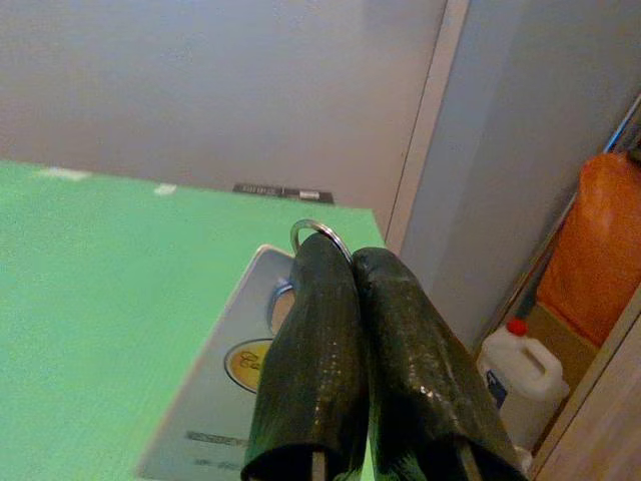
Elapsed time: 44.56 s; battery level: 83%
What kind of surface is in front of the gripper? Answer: A flat green tabletop
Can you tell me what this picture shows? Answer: Two dark gripper fingers are at a thin metal ring above a green surface, near a pale, flat item with a yellow oval label, with a grey wall behind and a white jug with a red cap and an orange bag off to the right.
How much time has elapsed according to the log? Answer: The elapsed time is 44.56 s.
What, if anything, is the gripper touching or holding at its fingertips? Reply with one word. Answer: Ring
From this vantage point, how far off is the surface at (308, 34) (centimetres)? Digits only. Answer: 62.1
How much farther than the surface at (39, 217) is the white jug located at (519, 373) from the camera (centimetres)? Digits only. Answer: 37.7
